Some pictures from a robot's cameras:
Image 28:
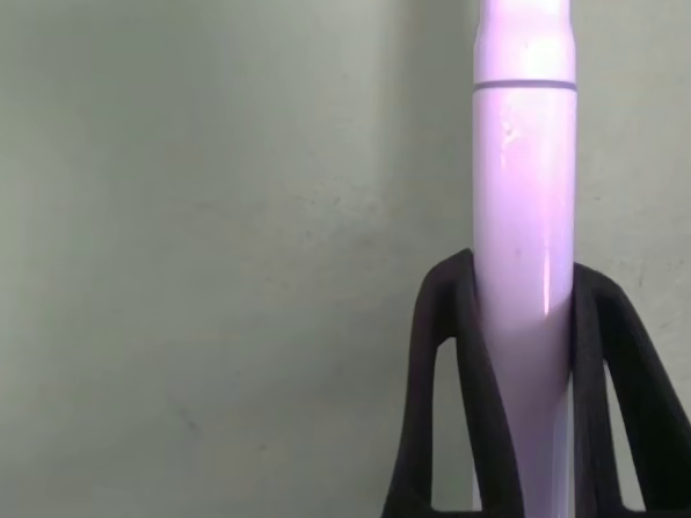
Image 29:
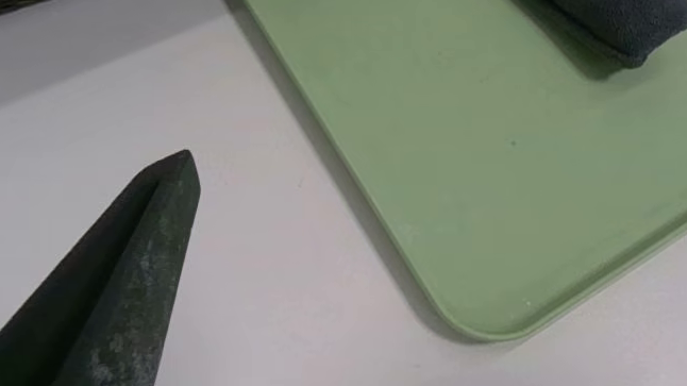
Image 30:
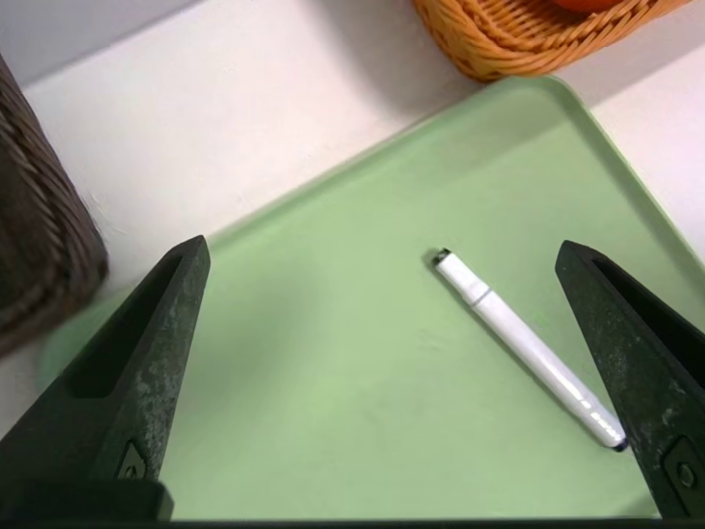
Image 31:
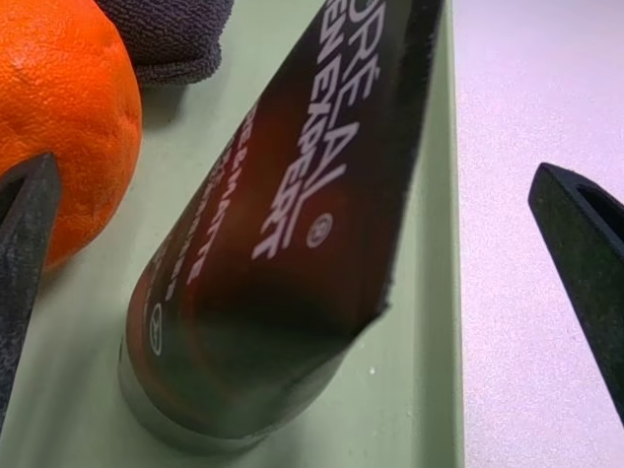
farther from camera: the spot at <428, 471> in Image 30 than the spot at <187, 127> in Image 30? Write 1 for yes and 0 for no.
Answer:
0
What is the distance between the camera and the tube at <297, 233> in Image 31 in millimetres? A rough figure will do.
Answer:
Roughly 67mm.
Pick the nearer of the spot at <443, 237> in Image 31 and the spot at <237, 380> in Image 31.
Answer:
The spot at <237, 380> in Image 31.
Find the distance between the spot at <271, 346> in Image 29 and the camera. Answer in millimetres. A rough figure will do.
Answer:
316mm or so.
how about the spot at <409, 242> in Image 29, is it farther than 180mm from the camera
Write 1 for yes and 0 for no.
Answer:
1
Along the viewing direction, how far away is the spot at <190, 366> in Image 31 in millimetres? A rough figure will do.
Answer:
Its depth is about 98mm.
